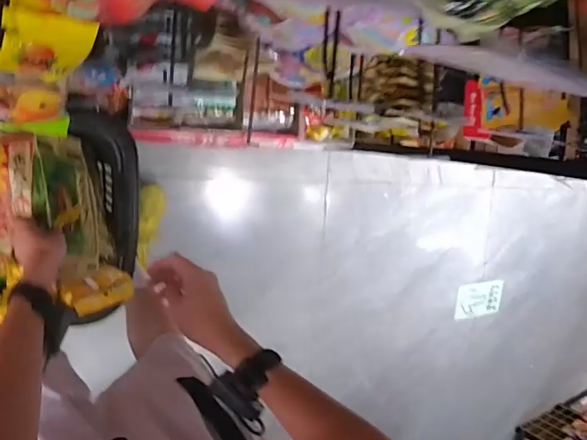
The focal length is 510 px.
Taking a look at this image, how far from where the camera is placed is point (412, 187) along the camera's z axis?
5.820ft

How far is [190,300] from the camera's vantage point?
587 mm

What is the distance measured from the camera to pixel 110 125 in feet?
2.867

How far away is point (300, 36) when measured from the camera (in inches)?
26.06

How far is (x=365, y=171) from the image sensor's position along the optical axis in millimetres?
1672

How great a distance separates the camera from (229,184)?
143.7cm

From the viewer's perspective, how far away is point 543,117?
777 mm

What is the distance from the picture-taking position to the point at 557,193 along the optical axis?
2109 mm

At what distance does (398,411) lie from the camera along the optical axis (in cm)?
202.0

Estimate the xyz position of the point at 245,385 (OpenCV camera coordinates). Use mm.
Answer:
(-48, 179, 536)

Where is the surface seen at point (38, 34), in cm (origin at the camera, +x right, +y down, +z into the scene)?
(-21.9, -16.3, 38.7)

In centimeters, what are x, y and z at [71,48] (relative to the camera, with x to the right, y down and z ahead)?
(-19.5, -15.4, 41.0)
